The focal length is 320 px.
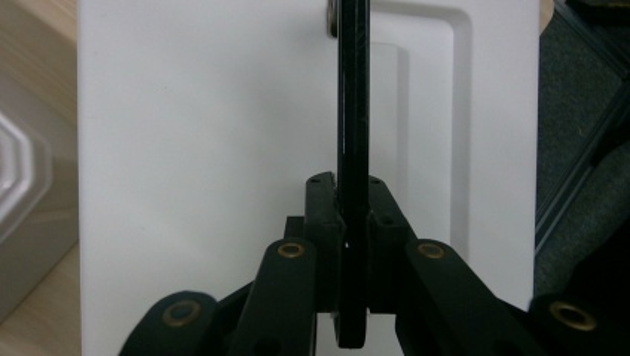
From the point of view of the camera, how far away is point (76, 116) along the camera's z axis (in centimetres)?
24.9

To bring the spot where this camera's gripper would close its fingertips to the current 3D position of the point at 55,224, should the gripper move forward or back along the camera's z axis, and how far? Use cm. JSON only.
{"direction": "forward", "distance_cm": 7.7}

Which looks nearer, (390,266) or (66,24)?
(390,266)

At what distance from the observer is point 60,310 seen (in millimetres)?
239

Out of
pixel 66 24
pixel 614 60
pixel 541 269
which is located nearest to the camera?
pixel 66 24

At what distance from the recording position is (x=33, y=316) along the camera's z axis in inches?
9.27

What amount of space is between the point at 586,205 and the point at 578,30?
0.62m

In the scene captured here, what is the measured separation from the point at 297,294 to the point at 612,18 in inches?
65.05

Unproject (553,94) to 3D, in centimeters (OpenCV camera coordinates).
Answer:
(82.7, -29.0, 110.9)

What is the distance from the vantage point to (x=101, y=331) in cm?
12.9

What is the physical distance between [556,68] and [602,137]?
296mm

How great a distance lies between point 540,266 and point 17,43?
1339 millimetres

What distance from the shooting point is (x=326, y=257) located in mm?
76

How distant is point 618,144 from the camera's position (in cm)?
114.4

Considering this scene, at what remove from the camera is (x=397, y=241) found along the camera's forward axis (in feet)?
0.25

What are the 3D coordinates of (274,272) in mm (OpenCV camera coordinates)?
(-8, 19, 64)

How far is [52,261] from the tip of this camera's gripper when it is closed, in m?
0.23

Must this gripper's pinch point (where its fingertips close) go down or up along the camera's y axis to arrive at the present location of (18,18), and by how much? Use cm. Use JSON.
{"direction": "up", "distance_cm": 12.8}

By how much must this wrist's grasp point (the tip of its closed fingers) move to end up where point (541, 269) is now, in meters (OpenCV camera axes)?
(0.748, 0.299, 0.956)

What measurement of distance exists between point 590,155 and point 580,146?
5.1cm

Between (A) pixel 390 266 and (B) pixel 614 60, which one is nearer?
(A) pixel 390 266

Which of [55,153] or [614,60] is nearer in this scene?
[55,153]

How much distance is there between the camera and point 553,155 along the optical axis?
1.10 metres

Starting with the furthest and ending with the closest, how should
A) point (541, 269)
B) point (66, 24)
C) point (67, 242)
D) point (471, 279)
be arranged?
1. point (541, 269)
2. point (66, 24)
3. point (67, 242)
4. point (471, 279)

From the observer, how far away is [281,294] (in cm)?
5.8

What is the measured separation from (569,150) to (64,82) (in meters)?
1.38

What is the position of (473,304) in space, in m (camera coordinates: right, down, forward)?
(0.028, 0.022, 0.056)
